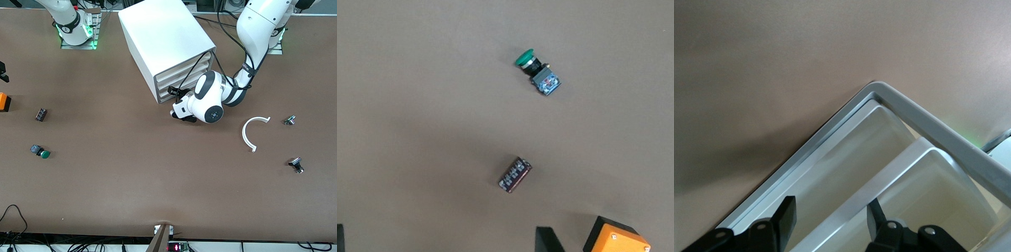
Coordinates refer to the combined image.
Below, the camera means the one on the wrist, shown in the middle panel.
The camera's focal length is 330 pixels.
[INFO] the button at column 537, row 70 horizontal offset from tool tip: Right by 0.139m
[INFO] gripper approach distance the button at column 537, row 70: 0.404m
